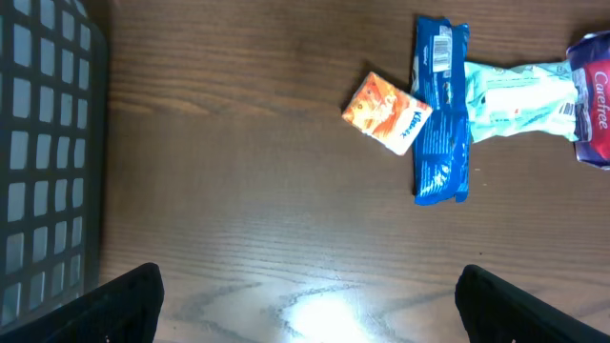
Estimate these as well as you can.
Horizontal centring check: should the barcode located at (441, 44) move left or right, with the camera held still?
Left.
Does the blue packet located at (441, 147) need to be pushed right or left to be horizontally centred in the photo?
Left.
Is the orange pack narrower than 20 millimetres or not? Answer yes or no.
No.
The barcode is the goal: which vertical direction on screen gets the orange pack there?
Up.
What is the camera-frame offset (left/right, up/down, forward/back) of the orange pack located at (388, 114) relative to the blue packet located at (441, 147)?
48 millimetres to the left, 34 millimetres up, 15 millimetres forward.
